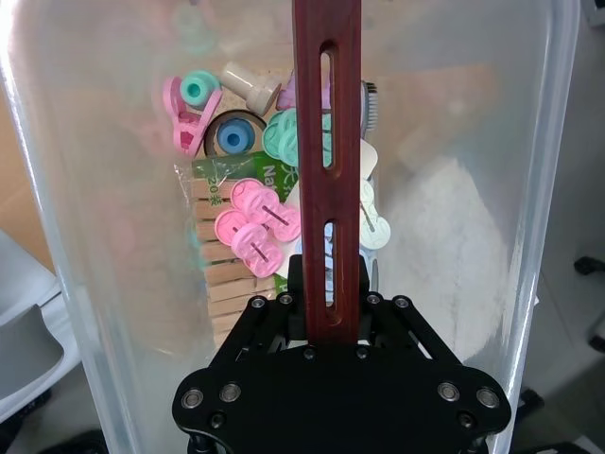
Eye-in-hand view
How far does the surface at 575,356 lie from the point of view of this shot in centimetres? Digits only.
130.4
Give the depth of the surface at 591,28 relative to the camera. Answer in centimetres. Digits only.
105.2
I'm checking: the surface at 588,240 further than 66 cm from the camera? (yes/no)
yes
Guess how far the surface at 586,371 is from the lens. Answer in centimetres. Digits only.
133.6
Pick the farther one: the surface at 319,420 or the surface at 600,123.
surface at 600,123
